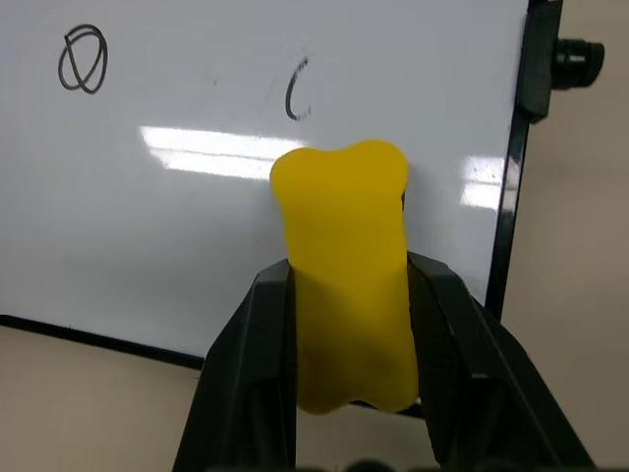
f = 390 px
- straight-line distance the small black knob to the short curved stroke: 0.081 m
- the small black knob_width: 0.013 m
